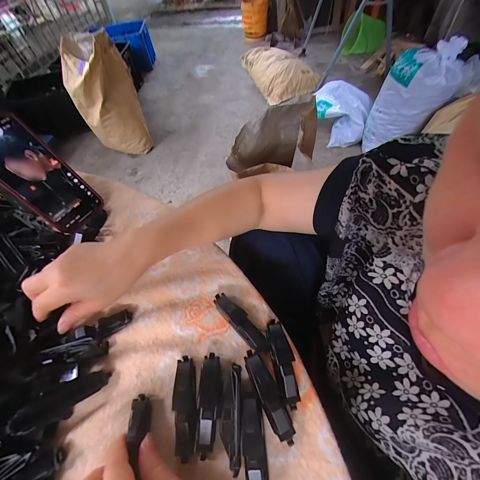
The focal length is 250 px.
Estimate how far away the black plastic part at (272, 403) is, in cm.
23.4
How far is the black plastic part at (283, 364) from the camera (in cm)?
24.9
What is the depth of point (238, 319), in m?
0.266
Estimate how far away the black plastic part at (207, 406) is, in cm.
23.5
